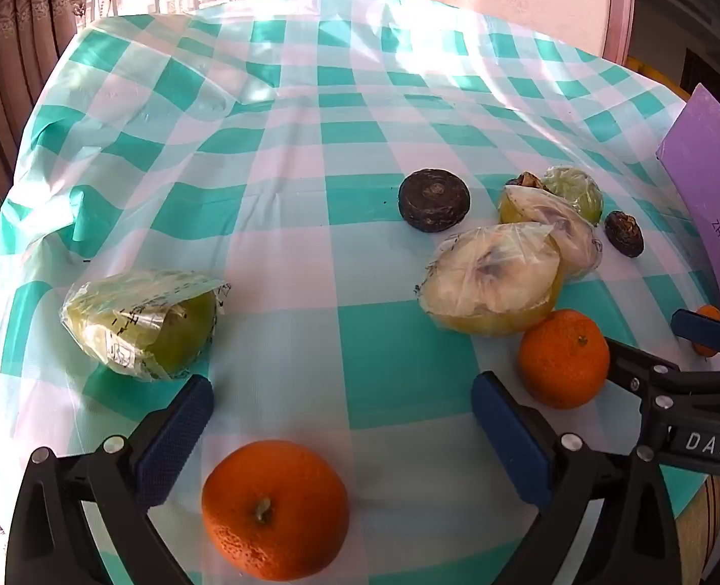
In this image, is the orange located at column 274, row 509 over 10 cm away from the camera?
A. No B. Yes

A

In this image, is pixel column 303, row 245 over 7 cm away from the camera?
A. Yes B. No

A

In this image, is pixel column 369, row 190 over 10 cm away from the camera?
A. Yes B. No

A

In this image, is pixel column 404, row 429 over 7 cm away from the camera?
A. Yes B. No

A

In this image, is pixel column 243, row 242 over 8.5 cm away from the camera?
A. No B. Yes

B

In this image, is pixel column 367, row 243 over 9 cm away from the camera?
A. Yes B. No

A

